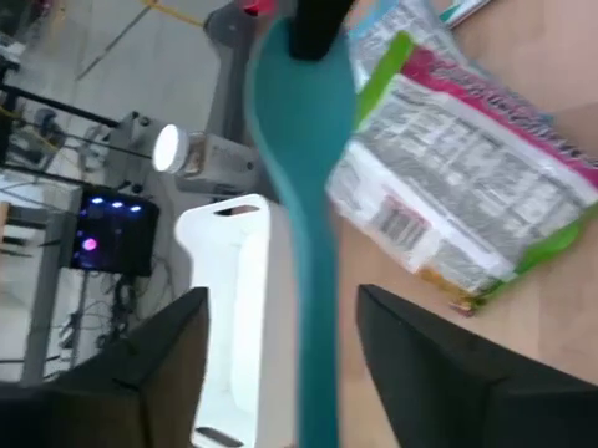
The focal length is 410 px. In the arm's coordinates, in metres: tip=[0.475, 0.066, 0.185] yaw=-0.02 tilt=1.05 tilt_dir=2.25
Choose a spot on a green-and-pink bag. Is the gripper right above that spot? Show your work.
Green-and-pink bag: pixel (476, 163)
Where the gripper would land: (513, 342)
Gap right in the image ≈ 0.017 m (measured parallel to the ground, though from here the point appears left of the landing spot)
Gap up in the image ≈ 0.088 m
Image right, in the arm's axes = (cos(yaw), sin(yaw)) = (cos(-0.02), sin(-0.02)) = (1.000, -0.020)
Image up, in the arm's axes = (-sin(yaw), cos(yaw)) = (0.020, 1.000)
Move = gap right × image right + gap up × image up = 0.017 × (1.000, -0.020) + 0.088 × (0.020, 1.000) = (0.019, 0.088) m
Goal = tip + move = (0.475, 0.066) + (0.019, 0.088) = (0.494, 0.154) m
Length of the move = √(0.019² + 0.088²) = 0.090 m
Lined up (within 0.02 m)? 0.090 ≥ 0.02, so no
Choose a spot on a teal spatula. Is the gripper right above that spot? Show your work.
Teal spatula: pixel (300, 187)
Where the gripper would land: (513, 342)
Gap right in the image ≈ 0.014 m (measured parallel to the ground, though from here the point appears left of the landing spot)
Gap up in the image ≈ 0.025 m
Image right, in the arm's axes = (cos(yaw), sin(yaw)) = (cos(-0.02), sin(-0.02)) = (1.000, -0.020)
Image up, in the arm's axes = (-sin(yaw), cos(yaw)) = (0.020, 1.000)
Move = gap right × image right + gap up × image up = 0.014 × (1.000, -0.020) + 0.025 × (0.020, 1.000) = (0.015, 0.025) m
Goal = tip + move = (0.475, 0.066) + (0.015, 0.025) = (0.490, 0.091) m
Length of the move = √(0.015² + 0.025²) = 0.029 m
Lined up (within 0.02 m)? 0.029 ≥ 0.02, so no
